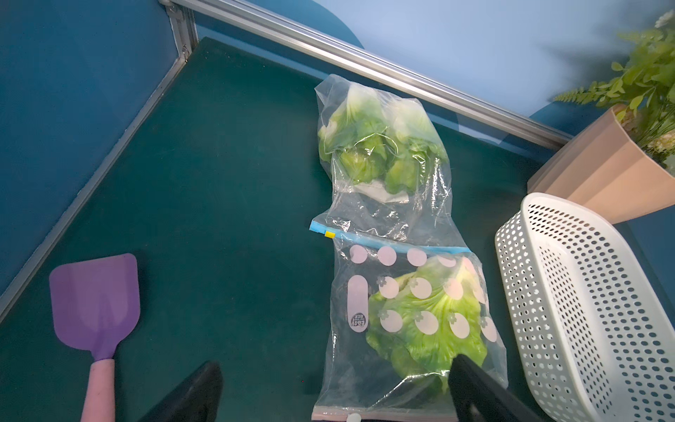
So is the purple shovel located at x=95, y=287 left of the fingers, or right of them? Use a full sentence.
To grasp the purple shovel located at x=95, y=287, the jaws have to slide left.

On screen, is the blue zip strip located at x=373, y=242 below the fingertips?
No.

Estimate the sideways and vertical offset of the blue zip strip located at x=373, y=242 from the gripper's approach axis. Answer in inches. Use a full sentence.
To line the gripper up with the blue zip strip located at x=373, y=242 in its own frame, it should move 2.3 inches to the right and 3.0 inches down.

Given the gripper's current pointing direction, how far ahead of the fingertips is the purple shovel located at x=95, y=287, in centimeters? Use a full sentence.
For the fingertips to be even with the purple shovel located at x=95, y=287, the arm must advance 13.6 centimeters.

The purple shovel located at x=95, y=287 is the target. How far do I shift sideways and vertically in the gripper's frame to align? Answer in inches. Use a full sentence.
Aligning the claw with the purple shovel located at x=95, y=287 in the gripper's frame takes 10.0 inches to the left and 3.0 inches down.

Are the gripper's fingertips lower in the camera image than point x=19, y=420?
No.

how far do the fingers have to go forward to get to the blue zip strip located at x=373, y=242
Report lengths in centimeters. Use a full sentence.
In the pointing direction, the distance still to close between the jaws and the blue zip strip located at x=373, y=242 is 22.5 centimeters.

